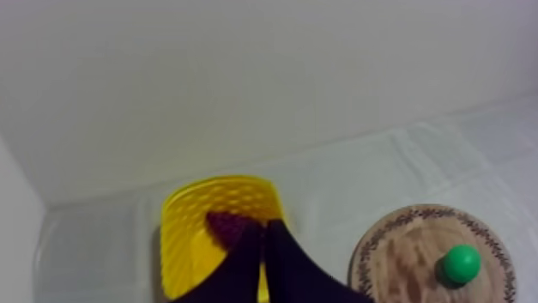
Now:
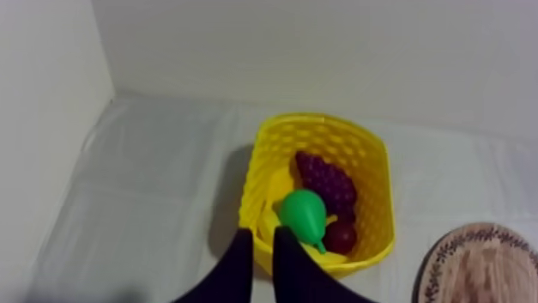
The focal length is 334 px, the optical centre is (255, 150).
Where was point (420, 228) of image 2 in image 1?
[338, 238]
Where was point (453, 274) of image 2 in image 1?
[382, 265]
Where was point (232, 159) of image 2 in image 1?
[155, 238]
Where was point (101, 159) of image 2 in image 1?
[52, 272]
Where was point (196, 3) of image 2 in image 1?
[81, 114]
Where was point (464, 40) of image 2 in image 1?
[323, 57]
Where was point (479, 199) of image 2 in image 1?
[390, 189]
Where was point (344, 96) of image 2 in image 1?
[235, 148]
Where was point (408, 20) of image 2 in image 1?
[264, 61]
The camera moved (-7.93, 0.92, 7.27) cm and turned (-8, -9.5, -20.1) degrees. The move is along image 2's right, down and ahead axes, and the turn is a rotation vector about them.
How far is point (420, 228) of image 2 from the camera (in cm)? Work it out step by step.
Same point in image 1: (338, 238)
Lens distortion: too large to triangulate
Estimated depth ≈ 48.5 cm
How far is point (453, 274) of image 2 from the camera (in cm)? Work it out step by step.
Same point in image 1: (382, 265)
Lens distortion: too large to triangulate
Estimated depth ≈ 42.3 cm
